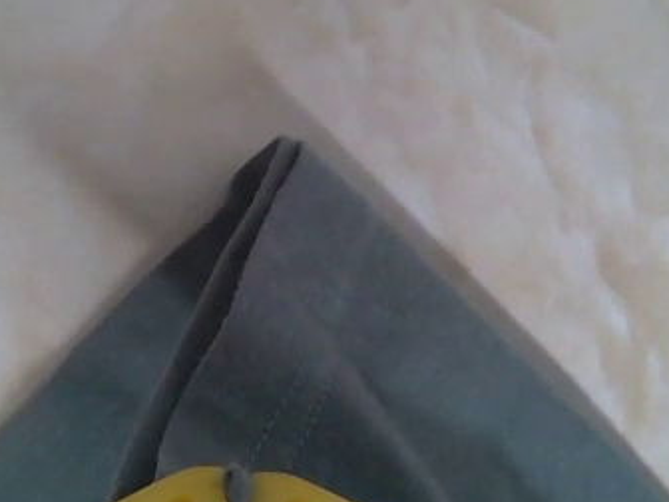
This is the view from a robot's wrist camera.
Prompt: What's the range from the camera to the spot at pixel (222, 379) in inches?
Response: I'd say 7.2 in.

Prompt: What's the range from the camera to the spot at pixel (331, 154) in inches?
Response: I'd say 7.6 in.

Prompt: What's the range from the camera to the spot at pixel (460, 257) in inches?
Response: I'd say 8.2 in.

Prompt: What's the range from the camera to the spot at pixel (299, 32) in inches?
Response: I'd say 7.5 in.

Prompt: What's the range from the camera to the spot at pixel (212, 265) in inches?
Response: I'd say 7.1 in.

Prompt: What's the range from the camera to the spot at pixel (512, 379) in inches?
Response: I'd say 8.5 in.

